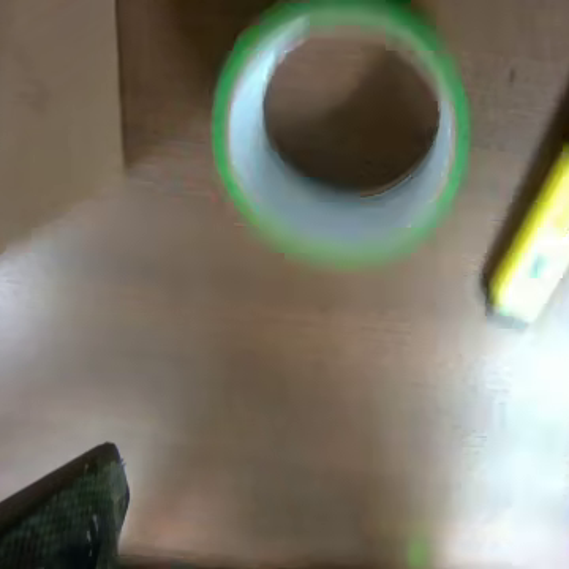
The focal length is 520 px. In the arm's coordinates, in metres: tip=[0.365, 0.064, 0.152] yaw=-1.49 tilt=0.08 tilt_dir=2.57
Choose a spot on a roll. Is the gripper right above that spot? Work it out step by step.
Roll: pixel (337, 229)
Spot straight below the gripper: (375, 194)
Gap right in the picture: about -0.016 m
Gap up in the picture: about -0.007 m
Picture right, in the arm's axes = (cos(yaw), sin(yaw)) = (cos(-1.49), sin(-1.49)) = (0.081, -0.997)
Picture up, in the arm's axes = (-sin(yaw), cos(yaw)) = (0.997, 0.081)
Move = gap right * picture right + gap up * picture up = -0.016 * (0.081, -0.997) + (-0.007) * (0.997, 0.081) = (-0.008, 0.015) m
Goal = tip + move = (0.365, 0.064) + (-0.008, 0.015) = (0.357, 0.079) m
Length of the move = sqrt((-0.008)^2 + 0.015^2) = 0.017 m
Lined up (within 0.02 m)? 0.017 < 0.02, so yes
